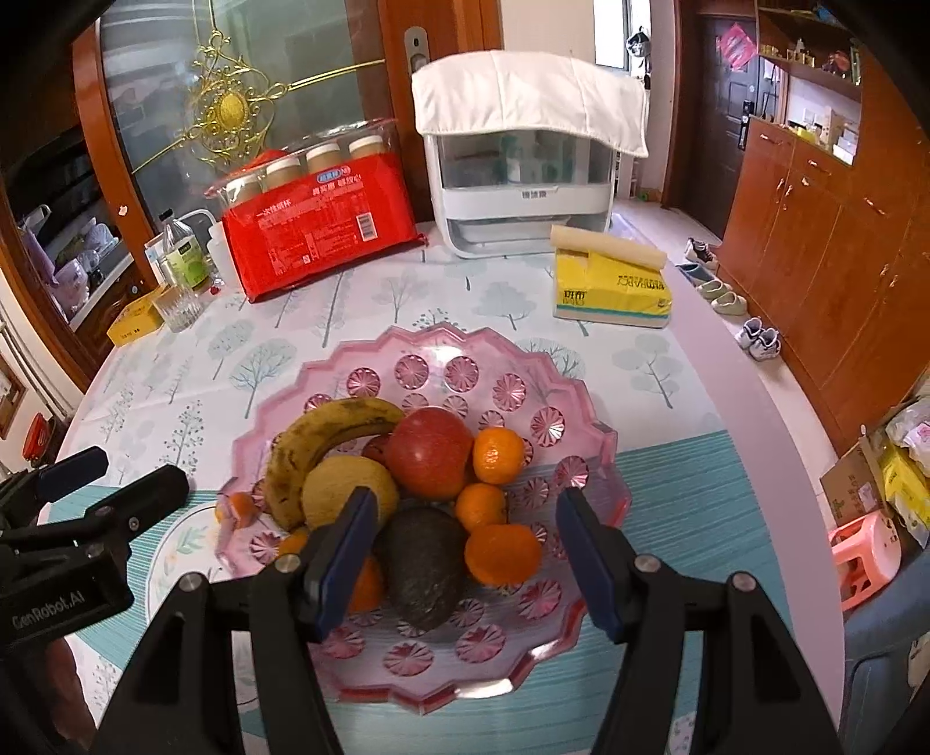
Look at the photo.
Q: If the orange at (495, 455) and the red package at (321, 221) were each laid flat in a case, which would need the longer case, the orange at (495, 455) or the red package?
A: the red package
Q: If the robot visits the orange at (495, 455) first and then the red package, which way does it travel between them, left or right?
A: left
Q: With one ping from a sonar on the camera, would it pick up the echo off the orange at (495, 455) before the one off the red package?
A: yes
Q: If a flash went off at the camera, which object would its light reach first, the red package or the orange at (495, 455)?
A: the orange
Q: From which side should air be blown at the red package to move it toward the photo's middle, left or right?
A: left
Q: Which of the orange at (495, 455) or the red package would leave less free room in a box after being packed?
A: the red package
